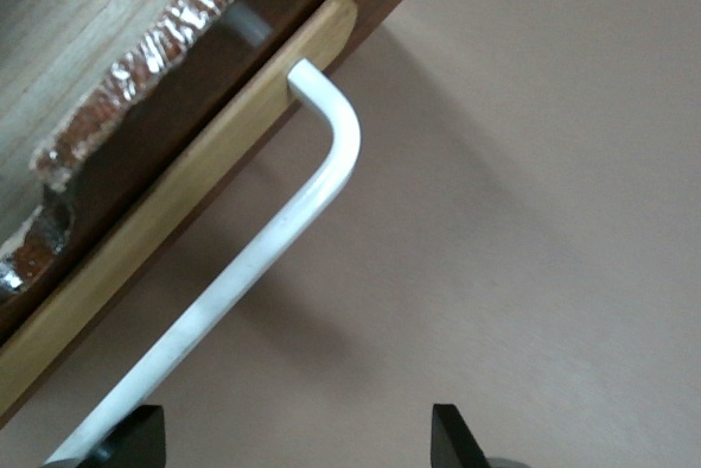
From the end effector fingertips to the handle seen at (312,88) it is 4.5 inches.
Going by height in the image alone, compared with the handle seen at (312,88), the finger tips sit lower.
